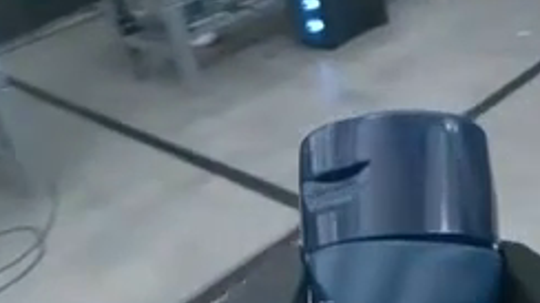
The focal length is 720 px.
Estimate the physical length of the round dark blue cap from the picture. 2.5 centimeters
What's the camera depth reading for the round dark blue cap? 9.2 centimeters
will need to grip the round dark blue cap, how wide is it 1.6 centimeters
